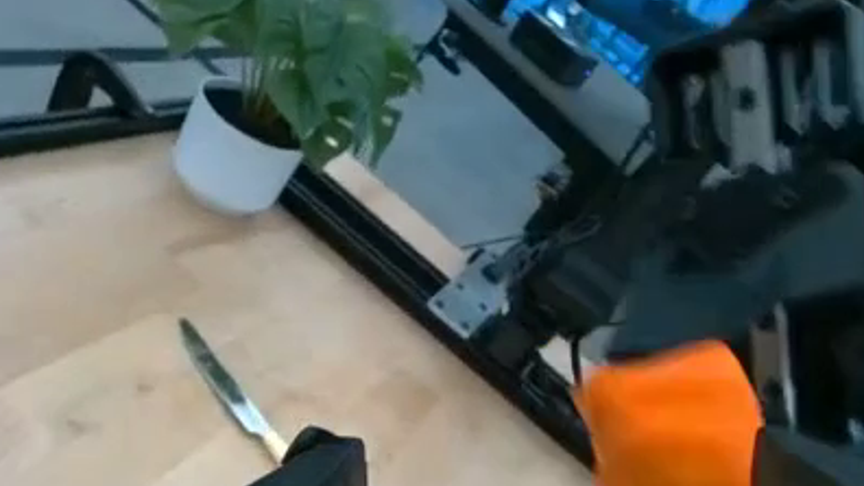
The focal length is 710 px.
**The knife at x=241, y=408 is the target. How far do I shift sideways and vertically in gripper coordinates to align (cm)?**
17.6 left and 15.1 down

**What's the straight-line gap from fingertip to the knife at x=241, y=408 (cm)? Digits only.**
39.5

